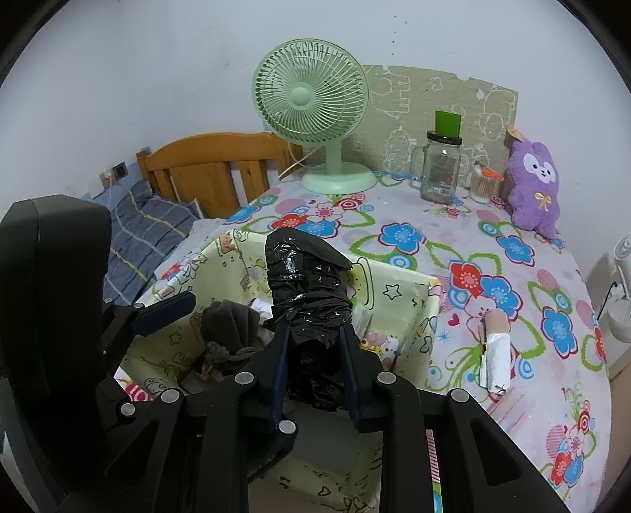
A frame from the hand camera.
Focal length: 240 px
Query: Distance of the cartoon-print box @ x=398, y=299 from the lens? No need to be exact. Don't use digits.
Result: seventeen centimetres
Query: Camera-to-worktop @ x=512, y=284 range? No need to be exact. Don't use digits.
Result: twenty-six centimetres
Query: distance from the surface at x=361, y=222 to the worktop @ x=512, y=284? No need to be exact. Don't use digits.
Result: twenty-six centimetres
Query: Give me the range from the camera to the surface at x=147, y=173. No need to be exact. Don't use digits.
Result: ninety-eight centimetres
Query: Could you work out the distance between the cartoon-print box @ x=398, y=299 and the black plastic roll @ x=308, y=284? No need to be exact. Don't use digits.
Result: eight centimetres
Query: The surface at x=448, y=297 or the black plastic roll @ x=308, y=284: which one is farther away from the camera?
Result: the surface at x=448, y=297
